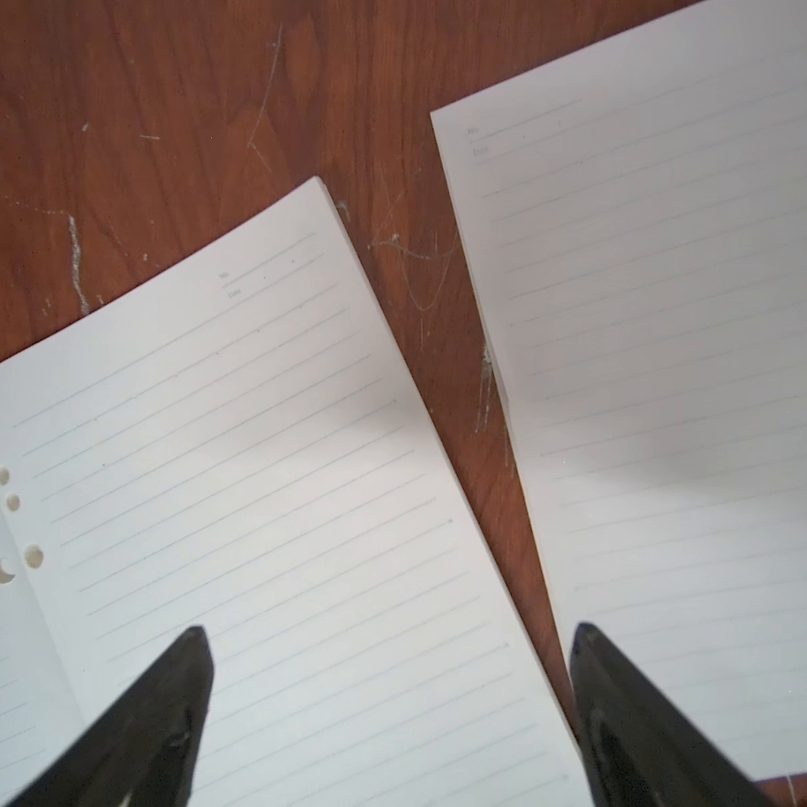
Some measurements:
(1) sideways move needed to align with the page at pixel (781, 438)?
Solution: 4.6 in to the right.
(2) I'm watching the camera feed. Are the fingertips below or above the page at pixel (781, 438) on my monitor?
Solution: Below.
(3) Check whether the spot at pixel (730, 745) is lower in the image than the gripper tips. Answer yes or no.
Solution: Yes.
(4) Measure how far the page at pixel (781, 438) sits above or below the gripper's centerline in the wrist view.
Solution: 0.6 in up.
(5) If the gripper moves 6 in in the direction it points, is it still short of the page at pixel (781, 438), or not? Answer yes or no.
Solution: No.
